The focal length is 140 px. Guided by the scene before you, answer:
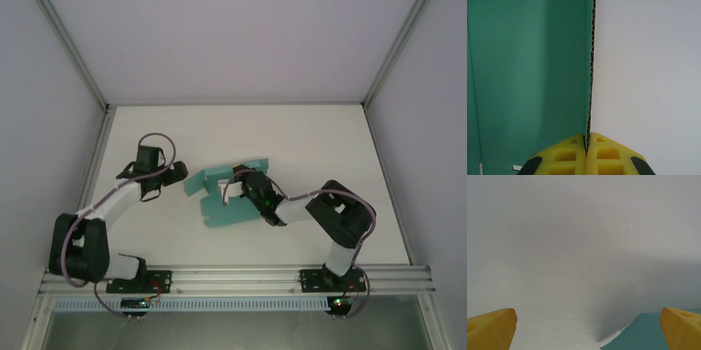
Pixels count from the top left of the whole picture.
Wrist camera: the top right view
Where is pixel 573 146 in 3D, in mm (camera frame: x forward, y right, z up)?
(74, -6, -31)

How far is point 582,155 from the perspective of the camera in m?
0.065

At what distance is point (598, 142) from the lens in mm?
77

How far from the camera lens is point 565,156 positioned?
7.2 cm

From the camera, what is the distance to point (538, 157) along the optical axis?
0.210 feet

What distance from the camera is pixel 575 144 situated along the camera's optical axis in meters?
0.077

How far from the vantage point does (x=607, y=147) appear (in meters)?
0.073

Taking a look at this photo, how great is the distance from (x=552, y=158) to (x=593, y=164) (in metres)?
0.019

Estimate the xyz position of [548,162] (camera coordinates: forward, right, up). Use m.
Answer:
(0.060, -0.016, -0.032)

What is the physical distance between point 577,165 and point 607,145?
0.072 feet

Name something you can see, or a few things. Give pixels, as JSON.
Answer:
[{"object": "paper box", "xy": [529, 72]}]

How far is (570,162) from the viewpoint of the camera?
6.0 cm

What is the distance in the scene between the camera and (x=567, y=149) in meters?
0.072

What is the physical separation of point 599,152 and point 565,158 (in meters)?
0.017
